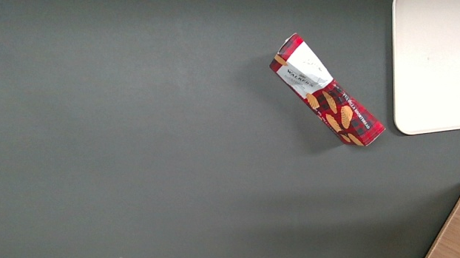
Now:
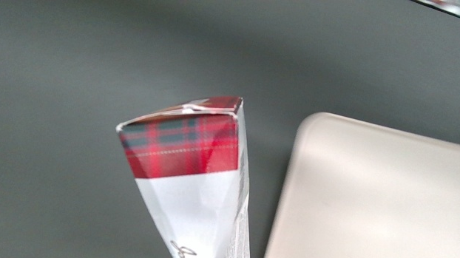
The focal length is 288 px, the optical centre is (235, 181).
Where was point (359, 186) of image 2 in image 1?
[454, 32]
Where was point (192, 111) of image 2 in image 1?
moved
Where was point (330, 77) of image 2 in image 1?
out of view
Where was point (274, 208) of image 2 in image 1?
[389, 77]
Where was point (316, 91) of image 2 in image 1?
out of view
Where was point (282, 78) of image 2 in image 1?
out of view
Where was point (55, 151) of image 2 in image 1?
[215, 93]
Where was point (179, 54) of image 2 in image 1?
out of view
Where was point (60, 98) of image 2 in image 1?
[210, 52]
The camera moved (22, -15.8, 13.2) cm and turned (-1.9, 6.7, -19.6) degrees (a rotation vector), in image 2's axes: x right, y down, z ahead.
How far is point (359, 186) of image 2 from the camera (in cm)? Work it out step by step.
Same point in image 1: (454, 32)
Lens distortion: small
Without the rotation = (454, 32) rotated by (1.9, -6.7, 19.6) degrees = (443, 104)
Shift in x = 443 - 359 = 84 px
Pixels from centre = 443 - 235 = 208 px
Depth = (focal length × move right - pixels from centre × move ahead) / shift = (288 × 22 - 208 × 13.2) / 84 = (6336 - 2745.6) / 84 = 3590.4 / 84 = 42.7 cm
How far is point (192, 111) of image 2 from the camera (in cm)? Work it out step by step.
Same point in image 1: it moved, so can't triangulate
Depth by eye ≈ 8.3 cm
